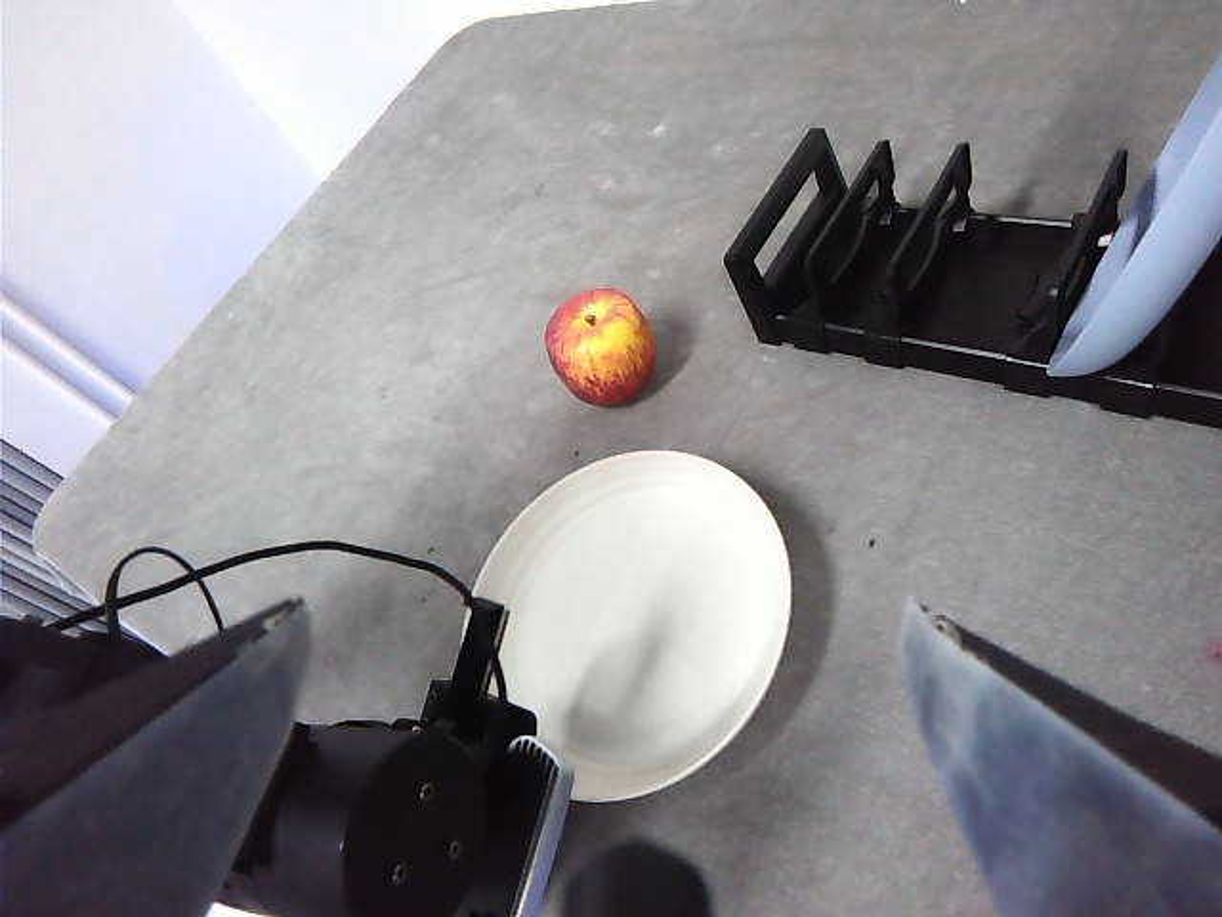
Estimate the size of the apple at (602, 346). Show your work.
True span ~ 8.1 cm
Edges: (567, 299), (639, 395)
Span in pixels = sqrt((639 - 567)**2 + (395 - 299)**2) = 120 px
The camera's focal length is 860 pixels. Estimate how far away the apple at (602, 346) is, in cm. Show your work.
Depth = focal length * true span / span in pixels = 860 * 8.1 / 120 = 58.0 cm
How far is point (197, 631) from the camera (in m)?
0.65
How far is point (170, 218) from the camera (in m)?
1.47
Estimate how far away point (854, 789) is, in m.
0.40
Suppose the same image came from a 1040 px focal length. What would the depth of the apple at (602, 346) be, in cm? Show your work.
Depth = focal length * true span / span in pixels = 1040 * 8.1 / 120 = 70.2 cm
